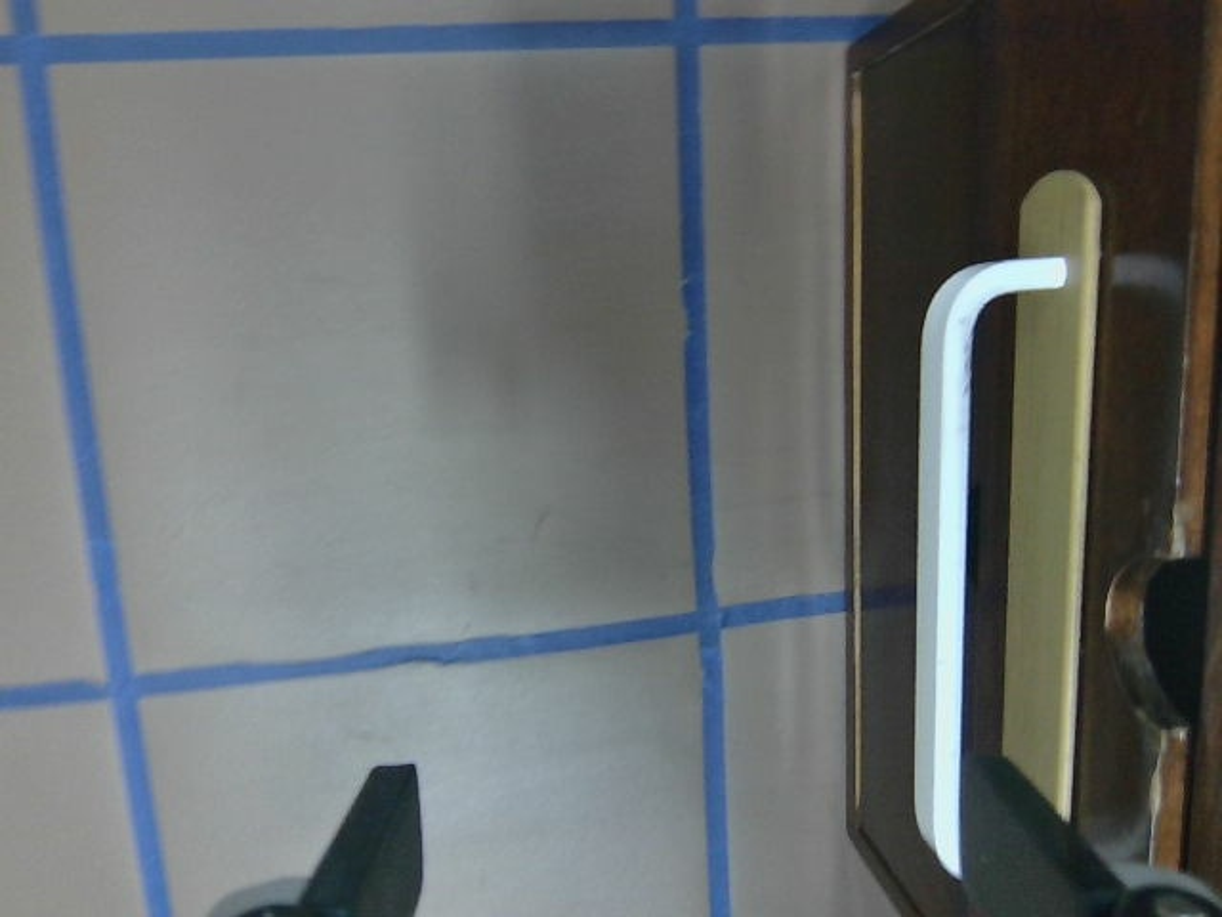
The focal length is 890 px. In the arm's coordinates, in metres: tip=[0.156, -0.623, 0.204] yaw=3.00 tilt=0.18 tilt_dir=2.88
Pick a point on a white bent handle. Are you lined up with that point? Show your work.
White bent handle: at (974, 287)
Where the gripper would land: (559, 532)
Error right in the image ≈ 0.087 m
Error up in the image ≈ 0.090 m
Image right, in the arm's axes = (cos(yaw), sin(yaw)) = (cos(3.00), sin(3.00)) = (-0.990, 0.141)
Image up, in the arm's axes = (-sin(yaw), cos(yaw)) = (-0.141, -0.990)
Move = error right × image right + error up × image up = 0.087 × (-0.990, 0.141) + 0.090 × (-0.141, -0.990) = (-0.099, -0.077) m
Target = tip + move = (0.156, -0.623) + (-0.099, -0.077) = (0.057, -0.700) m
Length of the move = √((-0.099)² + (-0.077)²) = 0.125 m
Lined up (within 0.02 m)? 0.125 ≥ 0.02, so no
